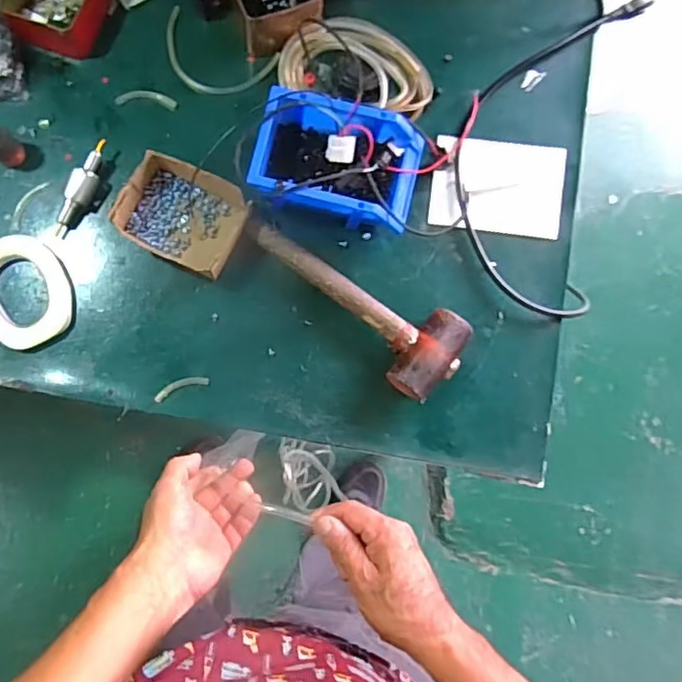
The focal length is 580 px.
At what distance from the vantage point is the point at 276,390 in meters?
0.671

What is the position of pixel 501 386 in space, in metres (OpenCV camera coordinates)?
(0.176, 0.050, 0.696)

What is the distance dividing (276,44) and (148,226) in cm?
28.1

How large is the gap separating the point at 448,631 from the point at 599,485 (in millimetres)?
1110

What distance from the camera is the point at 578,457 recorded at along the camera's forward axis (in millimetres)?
1422

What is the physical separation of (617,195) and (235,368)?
106.9 centimetres

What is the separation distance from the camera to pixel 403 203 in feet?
2.193

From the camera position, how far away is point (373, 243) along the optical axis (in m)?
0.690

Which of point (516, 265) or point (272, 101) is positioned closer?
point (272, 101)

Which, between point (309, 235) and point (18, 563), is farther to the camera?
point (18, 563)

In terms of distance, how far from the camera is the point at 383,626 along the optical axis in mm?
470

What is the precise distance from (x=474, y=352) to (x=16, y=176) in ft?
1.939

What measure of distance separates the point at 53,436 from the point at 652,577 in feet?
4.702

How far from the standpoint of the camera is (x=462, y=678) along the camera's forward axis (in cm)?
44.2

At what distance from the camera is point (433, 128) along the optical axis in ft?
2.302

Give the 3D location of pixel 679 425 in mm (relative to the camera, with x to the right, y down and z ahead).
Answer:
(740, 185, 1446)

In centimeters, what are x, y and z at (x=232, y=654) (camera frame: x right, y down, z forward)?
(-7.4, 20.7, 38.6)

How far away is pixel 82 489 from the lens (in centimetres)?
132.9

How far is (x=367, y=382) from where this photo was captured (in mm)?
671

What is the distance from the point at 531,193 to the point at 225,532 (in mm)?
506

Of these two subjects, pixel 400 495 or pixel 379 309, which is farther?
pixel 400 495

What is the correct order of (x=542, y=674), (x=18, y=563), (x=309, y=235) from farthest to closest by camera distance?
(x=542, y=674) > (x=18, y=563) > (x=309, y=235)

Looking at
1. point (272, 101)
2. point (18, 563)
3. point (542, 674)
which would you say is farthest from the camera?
point (542, 674)
